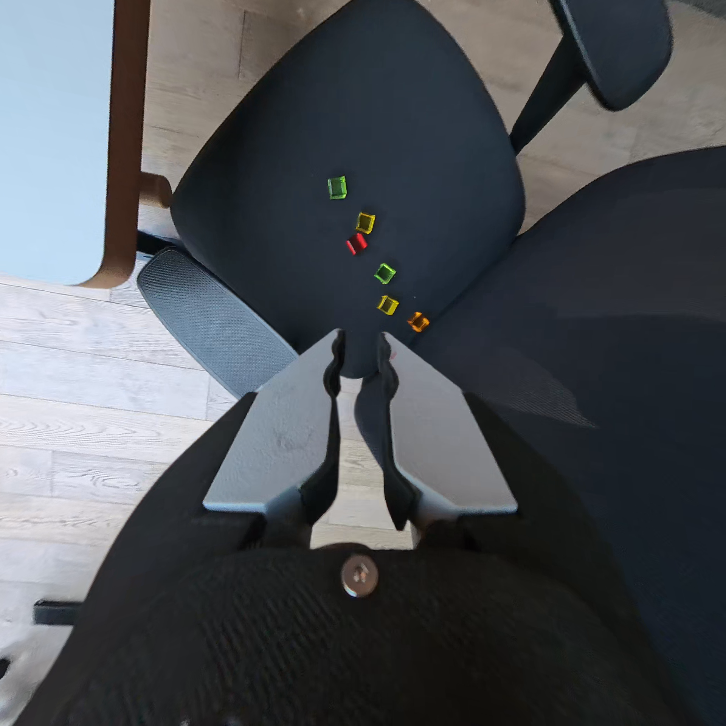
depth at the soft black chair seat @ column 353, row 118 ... 471 millimeters.
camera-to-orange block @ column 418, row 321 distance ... 565 millimeters.
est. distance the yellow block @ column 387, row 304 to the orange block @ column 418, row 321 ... 67 millimeters.
